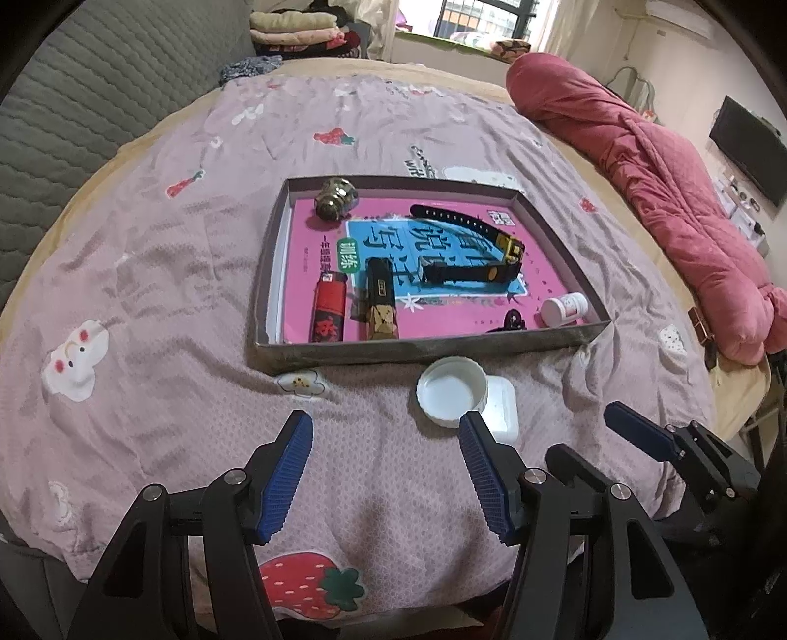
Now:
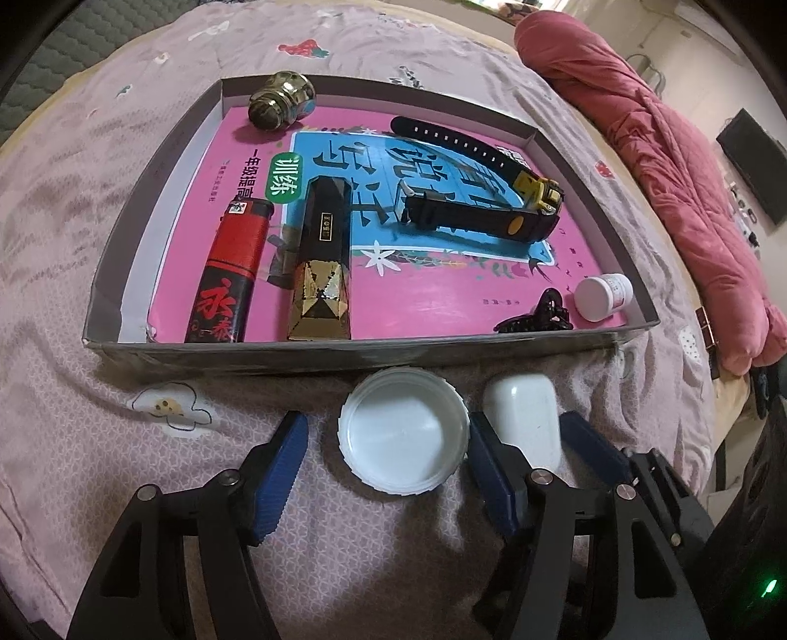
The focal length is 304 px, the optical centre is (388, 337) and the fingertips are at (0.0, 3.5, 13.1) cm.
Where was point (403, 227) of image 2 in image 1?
[423, 284]
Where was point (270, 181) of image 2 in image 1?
[339, 259]
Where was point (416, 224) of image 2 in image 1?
[431, 281]
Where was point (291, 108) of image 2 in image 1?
[344, 205]
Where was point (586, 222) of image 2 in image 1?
[556, 259]
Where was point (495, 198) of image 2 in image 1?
[484, 255]
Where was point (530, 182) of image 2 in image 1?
[505, 240]
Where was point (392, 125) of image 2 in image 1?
[411, 210]
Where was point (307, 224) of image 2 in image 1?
[370, 286]
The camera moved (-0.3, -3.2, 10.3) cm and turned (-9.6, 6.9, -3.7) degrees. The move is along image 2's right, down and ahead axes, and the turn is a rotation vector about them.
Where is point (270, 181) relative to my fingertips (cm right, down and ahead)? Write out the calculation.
Same point in image 1: (339, 259)
Lens distortion: too large to triangulate
Depth by eye ≈ 14.4 cm
Right of the camera ≈ -6.6 cm
Down from the camera ≈ -8.7 cm
Offset = (right, down, depth) - fingertips = (-6.6, -8.7, 14.4) - (0.0, 3.5, 13.1) = (-6.6, -12.2, 1.3) cm
Would closing now pinch that exact spot? no
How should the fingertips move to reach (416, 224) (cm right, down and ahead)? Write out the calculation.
Same point in image 1: (431, 281)
Lens distortion: too large to triangulate
Depth by eye ≈ 14.9 cm
Right of the camera ≈ 1.5 cm
Down from the camera ≈ -5.8 cm
Offset = (right, down, depth) - fingertips = (1.5, -5.8, 14.9) - (0.0, 3.5, 13.1) = (1.5, -9.3, 1.8) cm
Would closing now pinch that exact spot? no
